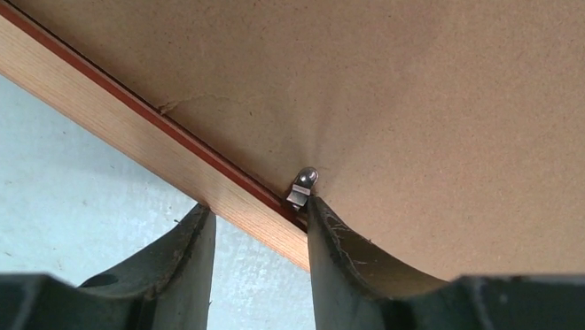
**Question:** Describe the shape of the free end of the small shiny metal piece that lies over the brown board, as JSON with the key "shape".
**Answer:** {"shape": "rounded"}

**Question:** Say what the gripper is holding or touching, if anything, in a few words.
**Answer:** the edge of a wooden frame

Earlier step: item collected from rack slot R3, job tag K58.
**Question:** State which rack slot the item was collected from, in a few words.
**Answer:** rack slot R3

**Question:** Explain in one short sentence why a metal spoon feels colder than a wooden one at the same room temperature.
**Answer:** Metal conducts heat away from your hand faster than wood does.

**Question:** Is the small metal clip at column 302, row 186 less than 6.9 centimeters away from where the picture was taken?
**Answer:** nope

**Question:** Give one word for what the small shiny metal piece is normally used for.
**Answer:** fastening

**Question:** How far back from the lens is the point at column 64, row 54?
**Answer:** approximately 10.4 centimeters

